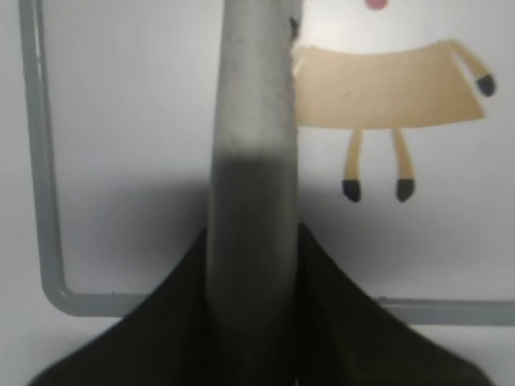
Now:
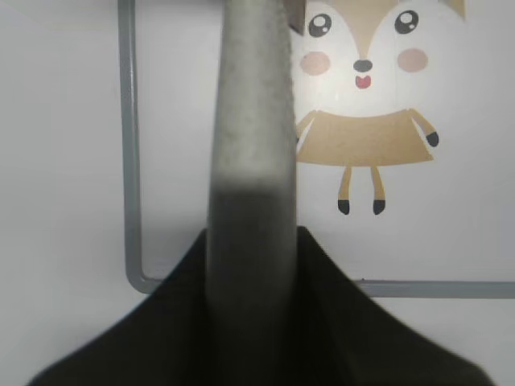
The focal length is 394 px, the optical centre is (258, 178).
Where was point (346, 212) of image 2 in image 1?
[355, 199]
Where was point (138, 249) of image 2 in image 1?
[58, 254]
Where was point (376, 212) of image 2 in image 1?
[401, 198]
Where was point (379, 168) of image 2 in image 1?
[404, 131]
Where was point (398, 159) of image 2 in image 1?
[433, 117]
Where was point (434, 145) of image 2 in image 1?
[489, 94]
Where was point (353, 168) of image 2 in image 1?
[364, 132]
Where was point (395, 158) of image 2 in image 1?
[428, 115]
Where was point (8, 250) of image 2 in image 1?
out of view
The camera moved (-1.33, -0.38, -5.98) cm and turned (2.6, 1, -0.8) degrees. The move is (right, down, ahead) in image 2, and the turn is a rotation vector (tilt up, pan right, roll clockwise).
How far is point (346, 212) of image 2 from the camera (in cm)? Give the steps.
In image 1: (355, 199)
Lens distortion: small
Without the rotation = (355, 199) rotated by (-2.6, -1, 0.8) degrees = (348, 218)
Disparity in y = 218 − 212 = 6 px, too small to triangulate
Depth ≈ 18.6 cm
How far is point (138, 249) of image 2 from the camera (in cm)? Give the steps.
In image 1: (58, 254)
Lens distortion: small
Without the rotation = (58, 254) rotated by (-2.6, -1, 0.8) degrees = (46, 271)
Disparity in x = 46 − 138 = -92 px
Pixels from centre = 46 − 258 = -212 px
Depth = (focal length × move right − pixels from centre × move ahead) / disparity = (394 × (-1.33) − (-212) × (-5.98)) / (-92) = (-524.02 − 1267.76) / (-92) = -1791.78 / (-92) = 19.5 cm
